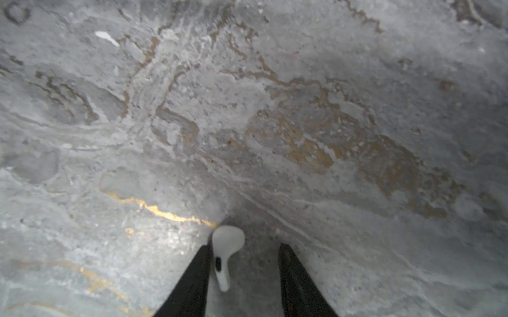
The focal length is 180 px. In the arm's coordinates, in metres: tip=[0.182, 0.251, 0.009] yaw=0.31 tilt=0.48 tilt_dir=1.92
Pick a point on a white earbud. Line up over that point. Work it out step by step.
White earbud: pixel (228, 237)
Where the gripper would land: (242, 251)
Gap right in the image: about -0.008 m
Gap up in the image: about 0.009 m
Image right, in the arm's axes = (cos(yaw), sin(yaw)) = (cos(0.31), sin(0.31)) = (0.952, 0.305)
Image up, in the arm's axes = (-sin(yaw), cos(yaw)) = (-0.305, 0.952)
Move = gap right * image right + gap up * image up = -0.008 * (0.952, 0.305) + 0.009 * (-0.305, 0.952) = (-0.010, 0.006) m
New position = tip + move = (0.182, 0.251) + (-0.010, 0.006) = (0.172, 0.257) m
Distance to move = sqrt((-0.010)^2 + 0.006^2) = 0.012 m
Lined up to begin with (within 0.02 m)? 0.012 < 0.02, so yes
